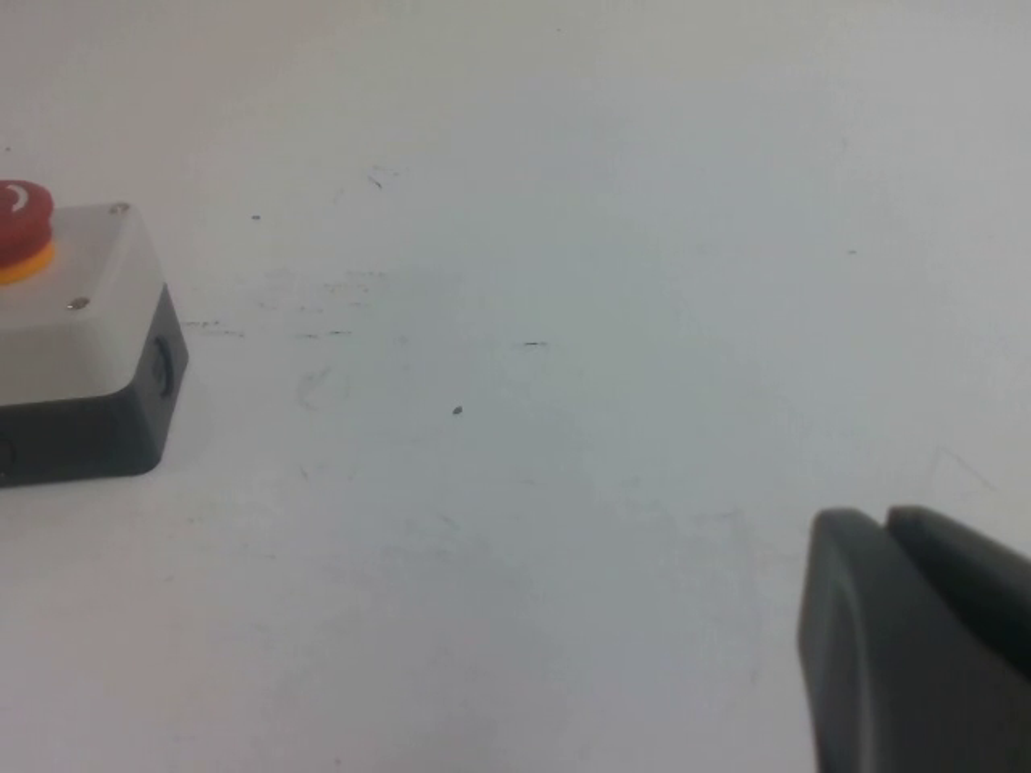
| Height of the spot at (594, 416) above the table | 0.000 m |
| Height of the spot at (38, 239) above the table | 0.078 m |
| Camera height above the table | 0.225 m |
